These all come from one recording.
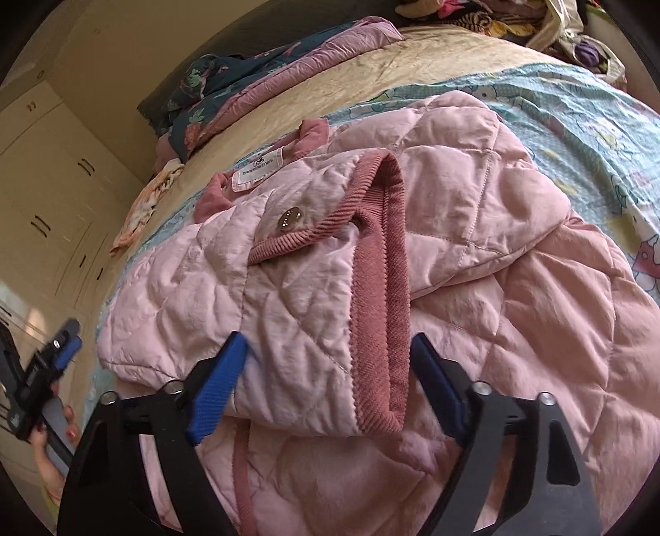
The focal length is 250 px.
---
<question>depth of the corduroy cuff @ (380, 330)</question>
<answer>About 82 mm.</answer>
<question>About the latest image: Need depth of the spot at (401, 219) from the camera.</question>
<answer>The depth is 114 mm.</answer>
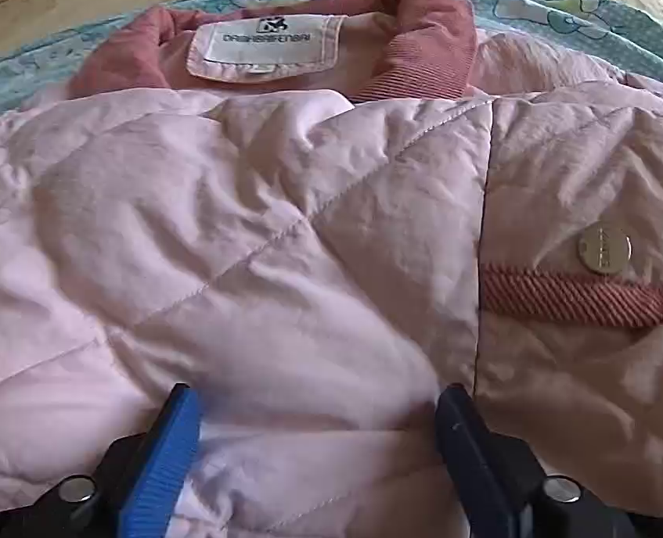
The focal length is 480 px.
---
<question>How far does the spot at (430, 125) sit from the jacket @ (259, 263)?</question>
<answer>That's roughly 61 mm.</answer>
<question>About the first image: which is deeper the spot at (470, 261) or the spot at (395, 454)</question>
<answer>The spot at (470, 261) is more distant.</answer>
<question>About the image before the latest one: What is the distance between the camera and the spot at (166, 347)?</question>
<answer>That's 140 mm.</answer>
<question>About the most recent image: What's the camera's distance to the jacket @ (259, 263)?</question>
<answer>Around 113 mm.</answer>
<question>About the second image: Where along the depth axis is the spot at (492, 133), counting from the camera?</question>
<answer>Maybe 125 mm.</answer>
